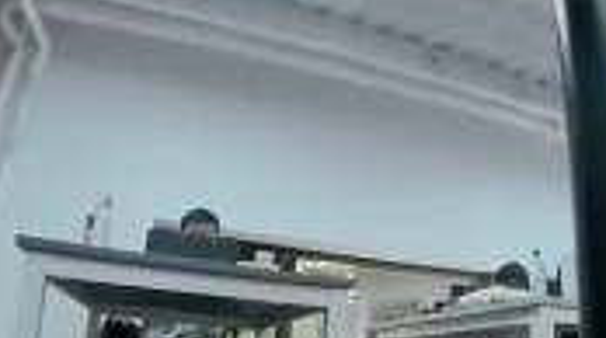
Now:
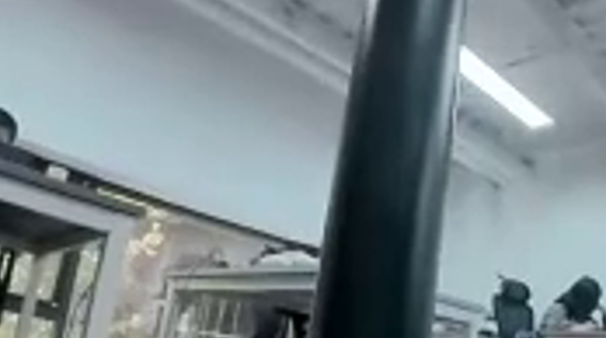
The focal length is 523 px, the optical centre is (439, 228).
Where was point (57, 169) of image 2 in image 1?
[263, 252]
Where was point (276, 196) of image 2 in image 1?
[457, 233]
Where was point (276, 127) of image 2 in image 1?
[445, 168]
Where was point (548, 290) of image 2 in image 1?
out of view
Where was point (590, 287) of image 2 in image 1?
out of view
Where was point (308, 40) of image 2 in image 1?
[457, 80]
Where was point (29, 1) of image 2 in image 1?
[199, 106]
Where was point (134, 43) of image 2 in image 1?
[299, 121]
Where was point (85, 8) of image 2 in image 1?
[249, 100]
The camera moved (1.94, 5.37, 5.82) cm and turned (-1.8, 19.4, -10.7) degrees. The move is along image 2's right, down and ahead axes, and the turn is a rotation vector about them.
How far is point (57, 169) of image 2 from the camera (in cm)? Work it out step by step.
In image 1: (263, 252)
Lens distortion: too large to triangulate
Depth ≈ 271.2 cm
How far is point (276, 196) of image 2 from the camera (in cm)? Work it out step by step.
In image 1: (457, 233)
Lens distortion: small
Without the rotation = (457, 233) rotated by (1.8, -19.4, 10.7) degrees = (276, 203)
Disparity in y = 203 - 196 = 7 px, too small to triangulate
Depth ≈ 391.6 cm
